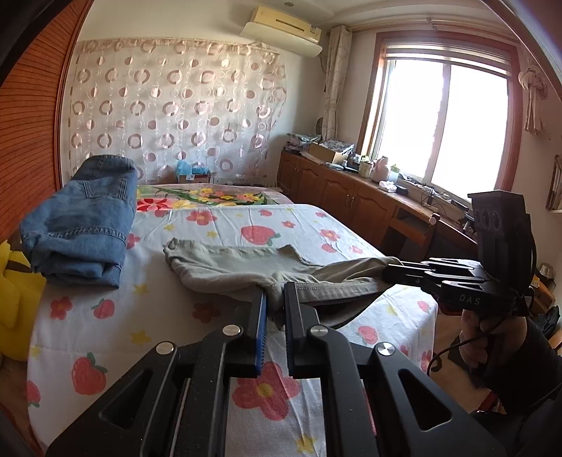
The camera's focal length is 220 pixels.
If I drew a straight line from the spot at pixel (x=141, y=200) to the flower-and-strawberry printed bedsheet near (x=105, y=337), how long would it be, in inches? Answer in a sentence.
The flower-and-strawberry printed bedsheet near (x=105, y=337) lies at a distance from the spot at pixel (x=141, y=200) of about 45.2 inches.

depth of the spot at pixel (x=256, y=128)
Measure in inches. Answer in a sentence.
Looking through the camera, the spot at pixel (x=256, y=128) is about 82.0 inches away.

The flower-and-strawberry printed bedsheet near (x=105, y=337) or the circle-patterned sheer curtain near (x=175, y=116), which one's closer? Answer in a sentence.
Of the flower-and-strawberry printed bedsheet near (x=105, y=337) and the circle-patterned sheer curtain near (x=175, y=116), the one nearer the lens is the flower-and-strawberry printed bedsheet.

Along the viewing direction, how far away is the spot at pixel (x=142, y=215), in inches? Answer in a sentence.
The spot at pixel (x=142, y=215) sits 16.6 inches from the camera.

How far does the camera sit from the spot at pixel (x=141, y=200), in inches? Answer in a sentence.
From the look of it, the spot at pixel (x=141, y=200) is 43.3 inches from the camera.

Does the spot at pixel (x=353, y=69) or the spot at pixel (x=108, y=339) sit farther from the camera? Answer in a sentence.
Between the spot at pixel (x=108, y=339) and the spot at pixel (x=353, y=69), the one that lies farther from the camera is the spot at pixel (x=353, y=69).

